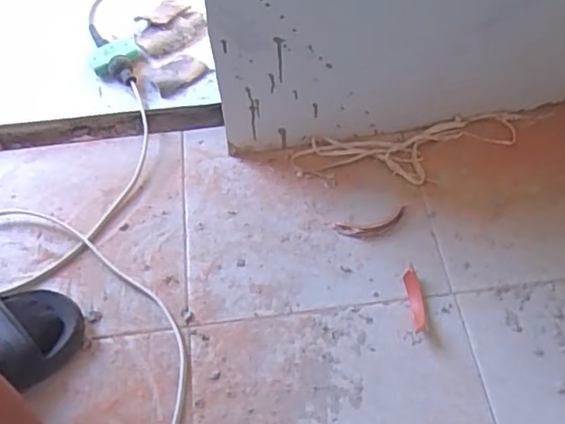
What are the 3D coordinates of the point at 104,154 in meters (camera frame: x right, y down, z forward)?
(-0.257, -0.083, 0.844)

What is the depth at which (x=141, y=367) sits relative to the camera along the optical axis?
0.638 metres

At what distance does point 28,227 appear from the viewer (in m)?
0.758

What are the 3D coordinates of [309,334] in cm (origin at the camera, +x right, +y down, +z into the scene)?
(3.1, 13.7, 65.4)

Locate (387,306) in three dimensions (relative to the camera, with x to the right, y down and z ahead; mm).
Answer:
(120, 107, 670)

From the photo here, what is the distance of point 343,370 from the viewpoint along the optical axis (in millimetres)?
628

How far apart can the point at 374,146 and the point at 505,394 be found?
36.1 cm

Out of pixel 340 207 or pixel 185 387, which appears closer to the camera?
pixel 185 387

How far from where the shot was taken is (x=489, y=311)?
0.665 m

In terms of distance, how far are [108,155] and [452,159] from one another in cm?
48.3

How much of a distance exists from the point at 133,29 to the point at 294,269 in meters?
0.532

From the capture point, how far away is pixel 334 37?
26.74 inches

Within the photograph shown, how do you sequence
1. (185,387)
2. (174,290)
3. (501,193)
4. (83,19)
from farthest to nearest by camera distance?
1. (83,19)
2. (501,193)
3. (174,290)
4. (185,387)

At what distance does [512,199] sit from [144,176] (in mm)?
491

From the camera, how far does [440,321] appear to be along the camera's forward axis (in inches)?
25.83

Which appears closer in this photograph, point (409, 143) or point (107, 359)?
point (107, 359)

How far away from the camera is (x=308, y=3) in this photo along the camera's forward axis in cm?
63.3

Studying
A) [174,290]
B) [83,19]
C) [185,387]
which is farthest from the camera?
[83,19]

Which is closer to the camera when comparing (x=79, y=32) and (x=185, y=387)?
(x=185, y=387)

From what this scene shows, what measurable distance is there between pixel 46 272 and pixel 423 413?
18.36 inches

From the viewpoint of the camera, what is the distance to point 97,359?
648mm

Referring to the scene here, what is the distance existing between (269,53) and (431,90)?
0.246 metres

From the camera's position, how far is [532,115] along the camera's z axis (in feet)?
2.768
